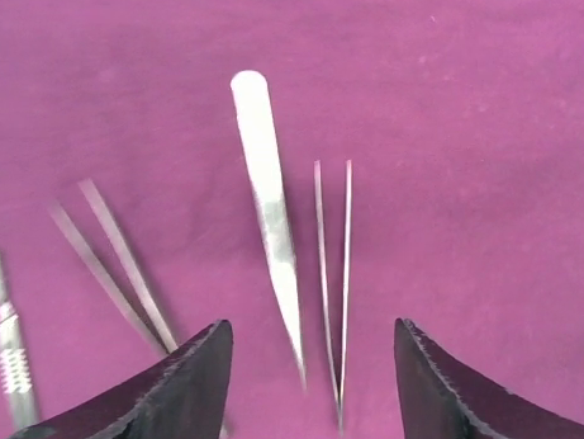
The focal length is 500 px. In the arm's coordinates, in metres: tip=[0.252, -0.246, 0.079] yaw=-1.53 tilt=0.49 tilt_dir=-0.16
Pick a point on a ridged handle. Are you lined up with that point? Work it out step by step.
Ridged handle: at (8, 355)
Spot straight below the gripper: (304, 250)
Error right in the picture ≈ -0.128 m
Error up in the picture ≈ -0.044 m
Picture right, in the arm's axes = (cos(yaw), sin(yaw)) = (cos(-1.53), sin(-1.53)) = (0.041, -0.999)
Picture up, in the arm's axes = (-sin(yaw), cos(yaw)) = (0.999, 0.041)
Move = error right × picture right + error up × picture up = -0.128 × (0.041, -0.999) + (-0.044) × (0.999, 0.041) = (-0.049, 0.126) m
New position = tip + move = (0.252, -0.246) + (-0.049, 0.126) = (0.203, -0.120) m
Distance to move = √((-0.049)² + 0.126²) = 0.135 m
Lined up (within 0.02 m)? 0.135 ≥ 0.02, so no
